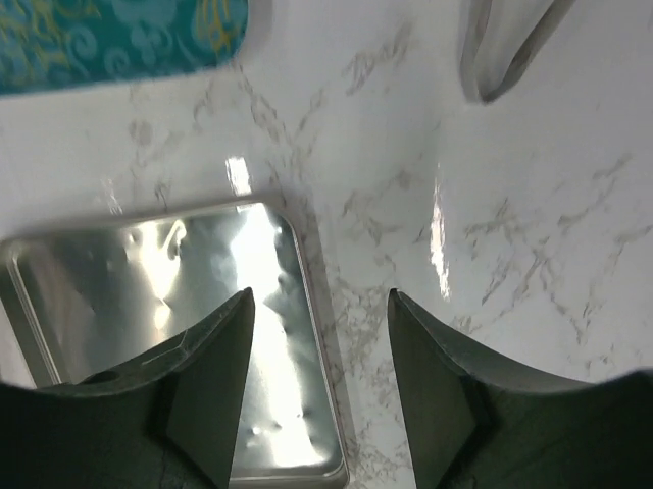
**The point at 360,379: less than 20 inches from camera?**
yep

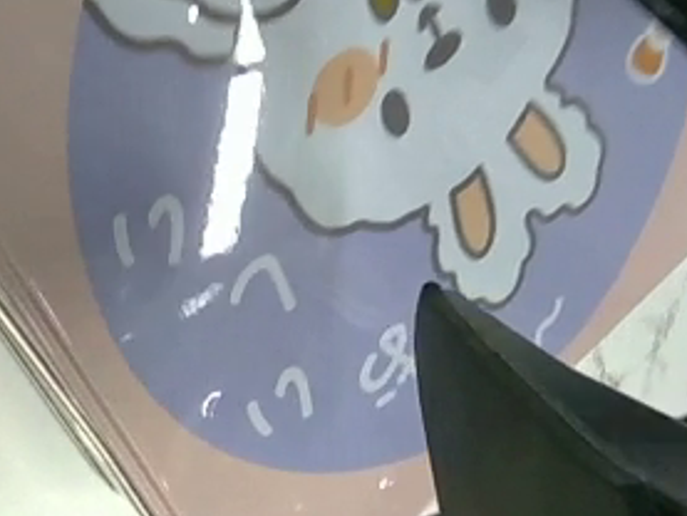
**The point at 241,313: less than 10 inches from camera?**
yep

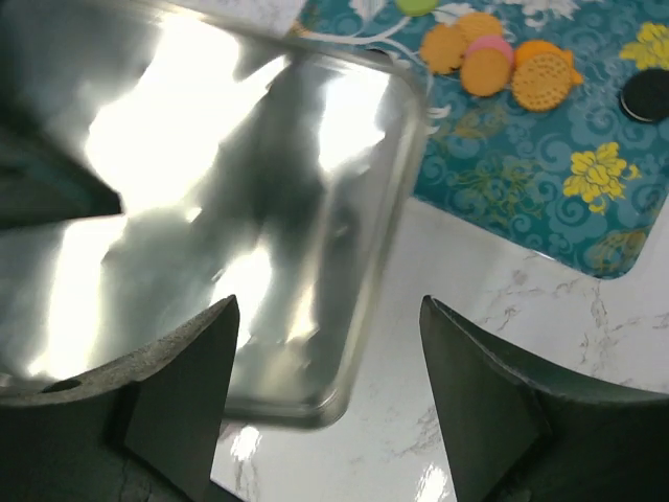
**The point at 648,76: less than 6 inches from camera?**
nope

